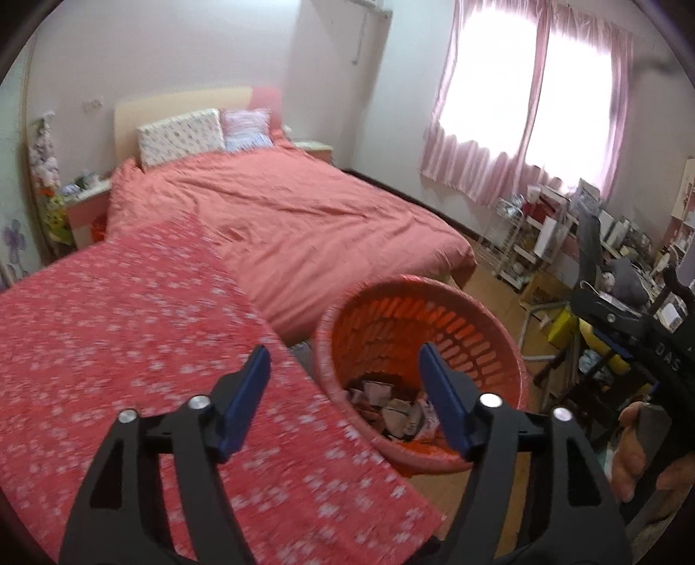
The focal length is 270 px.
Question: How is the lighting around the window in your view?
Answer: The window is very bright and washed out by daylight.

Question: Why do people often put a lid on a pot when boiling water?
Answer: A lid traps heat, so the water boils faster.

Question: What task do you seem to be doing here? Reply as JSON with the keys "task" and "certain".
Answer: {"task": "moving small items into or out of a plastic basket", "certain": false}

Question: Checking: how far is the flowered cloth seen at column 130, row 348 from my camera right now, in meters? Reply in plain English.
Answer: 0.20 m, roughly.

Question: How far into the scene is the point at column 496, row 163, counting from the camera, in meters? Reply in plain English.
Answer: 1.77 m, roughly.

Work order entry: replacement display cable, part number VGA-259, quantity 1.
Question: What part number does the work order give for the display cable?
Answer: VGA-259

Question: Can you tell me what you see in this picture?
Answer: I see a bedroom with a pink-covered bed, a red floral cloth in the foreground, a plastic basket holding some small items, and a cluttered area near a curtained window.

